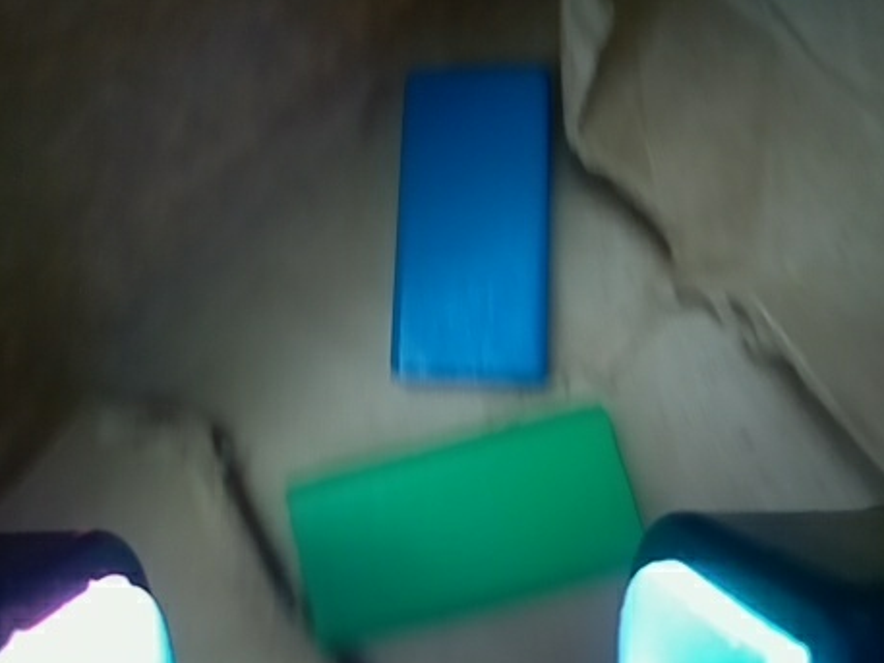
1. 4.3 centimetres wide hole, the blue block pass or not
yes
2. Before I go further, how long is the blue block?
6.3 centimetres
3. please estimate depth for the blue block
12.0 centimetres
